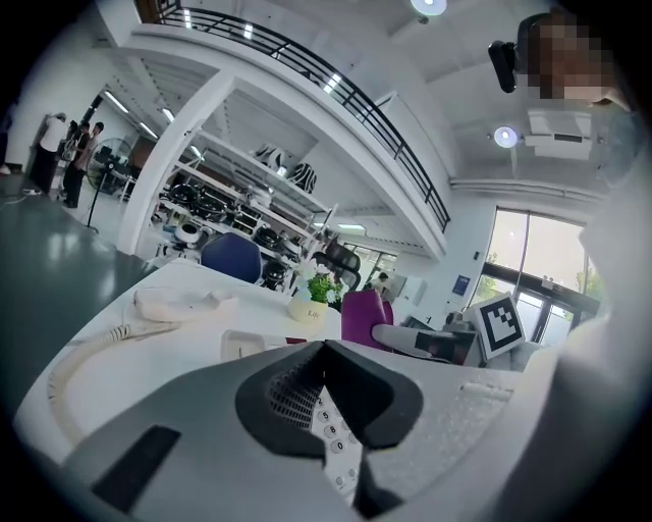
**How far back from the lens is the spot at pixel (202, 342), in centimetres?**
19.5 centimetres

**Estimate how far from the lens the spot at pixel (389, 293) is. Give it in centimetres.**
389.0 centimetres

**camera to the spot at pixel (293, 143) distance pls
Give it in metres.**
2.393 metres

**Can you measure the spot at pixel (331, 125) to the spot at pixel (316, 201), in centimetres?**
101.0 centimetres

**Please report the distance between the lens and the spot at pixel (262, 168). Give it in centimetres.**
153.2 centimetres

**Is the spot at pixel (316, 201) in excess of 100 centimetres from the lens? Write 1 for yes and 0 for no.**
1

